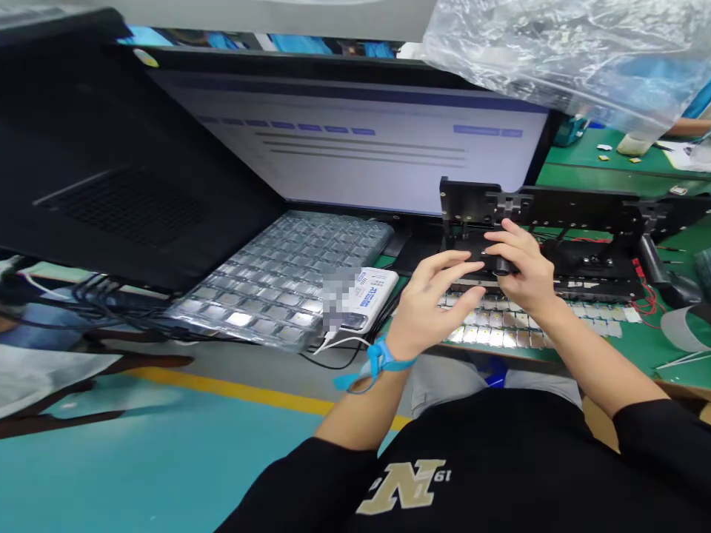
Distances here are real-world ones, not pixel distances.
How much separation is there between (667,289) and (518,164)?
413 millimetres

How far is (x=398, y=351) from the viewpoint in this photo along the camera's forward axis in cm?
24.1

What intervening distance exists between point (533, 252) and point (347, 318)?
0.319m

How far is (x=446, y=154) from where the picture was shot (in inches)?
11.03

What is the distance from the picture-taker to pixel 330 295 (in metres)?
0.458

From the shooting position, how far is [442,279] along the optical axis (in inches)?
7.95

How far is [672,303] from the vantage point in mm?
217

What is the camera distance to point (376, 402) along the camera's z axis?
28.2cm

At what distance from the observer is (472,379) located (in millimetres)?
505

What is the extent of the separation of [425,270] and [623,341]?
1.245ft

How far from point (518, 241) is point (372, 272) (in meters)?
0.286

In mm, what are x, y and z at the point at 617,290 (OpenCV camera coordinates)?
(401, 55, 242)

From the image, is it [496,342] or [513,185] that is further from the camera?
[496,342]

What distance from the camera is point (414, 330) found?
22.3 centimetres

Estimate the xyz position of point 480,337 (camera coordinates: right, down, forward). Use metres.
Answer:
(0.186, 0.154, 0.333)

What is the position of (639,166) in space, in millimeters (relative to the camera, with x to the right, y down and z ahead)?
(779, -403, 400)

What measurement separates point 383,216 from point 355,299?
0.806 ft

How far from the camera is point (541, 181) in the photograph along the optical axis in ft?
1.781

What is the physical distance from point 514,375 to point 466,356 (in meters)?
0.140
